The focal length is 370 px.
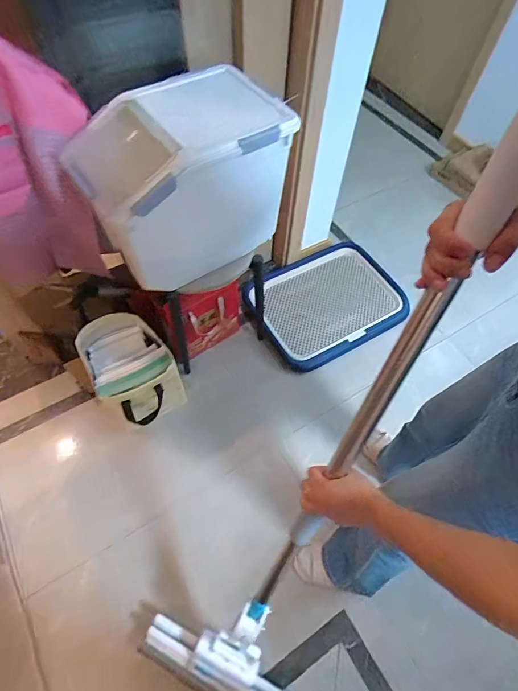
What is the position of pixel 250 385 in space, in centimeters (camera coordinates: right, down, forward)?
(-3.0, 14.2, 132.3)

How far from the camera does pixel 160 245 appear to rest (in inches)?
31.82

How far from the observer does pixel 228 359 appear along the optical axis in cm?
139.0

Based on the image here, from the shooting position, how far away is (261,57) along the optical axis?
0.92 metres

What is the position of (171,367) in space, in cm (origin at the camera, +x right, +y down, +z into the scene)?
(-23.9, 6.2, 100.7)

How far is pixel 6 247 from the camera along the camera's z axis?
3.067ft

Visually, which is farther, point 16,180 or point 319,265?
point 319,265

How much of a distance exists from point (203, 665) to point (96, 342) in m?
0.86

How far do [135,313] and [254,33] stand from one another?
0.77m

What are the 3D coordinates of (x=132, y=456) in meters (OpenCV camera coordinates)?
(-0.396, 0.346, 1.149)

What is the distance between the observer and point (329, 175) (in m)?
1.31

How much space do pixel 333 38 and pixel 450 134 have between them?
3.263ft

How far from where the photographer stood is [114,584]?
100.9cm

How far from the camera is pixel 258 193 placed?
88.3 cm

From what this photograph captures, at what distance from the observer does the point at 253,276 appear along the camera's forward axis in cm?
141.8

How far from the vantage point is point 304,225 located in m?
1.47

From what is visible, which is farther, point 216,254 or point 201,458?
point 201,458

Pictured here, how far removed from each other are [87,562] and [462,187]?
2.04m

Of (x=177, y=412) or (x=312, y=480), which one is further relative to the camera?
(x=177, y=412)

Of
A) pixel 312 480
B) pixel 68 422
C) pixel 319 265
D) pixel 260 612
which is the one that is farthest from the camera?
pixel 319 265

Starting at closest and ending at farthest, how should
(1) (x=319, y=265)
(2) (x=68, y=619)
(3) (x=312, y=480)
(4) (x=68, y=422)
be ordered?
(3) (x=312, y=480)
(2) (x=68, y=619)
(4) (x=68, y=422)
(1) (x=319, y=265)

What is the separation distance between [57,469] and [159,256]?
72.9cm

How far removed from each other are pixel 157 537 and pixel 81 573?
215 mm
